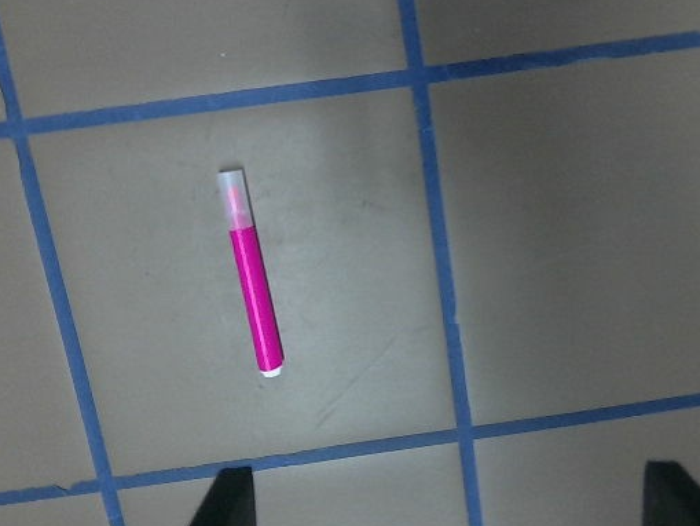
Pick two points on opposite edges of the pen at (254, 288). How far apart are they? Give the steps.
True size ≈ 13.4 cm
Opposite edges: (229, 170), (274, 376)
Size in the image = sqrt((274 - 229)^2 + (376 - 170)^2) = 211 px
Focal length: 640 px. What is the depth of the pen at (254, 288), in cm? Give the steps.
Depth = focal length * true size / size in the image = 640 * 13.4 / 211 = 40.6 cm
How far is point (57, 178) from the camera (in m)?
0.385
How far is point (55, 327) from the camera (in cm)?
40.4
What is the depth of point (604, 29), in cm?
38.7
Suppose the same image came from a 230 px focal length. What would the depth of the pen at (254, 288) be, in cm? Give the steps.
Depth = focal length * true size / size in the image = 230 * 13.4 / 211 = 14.6 cm
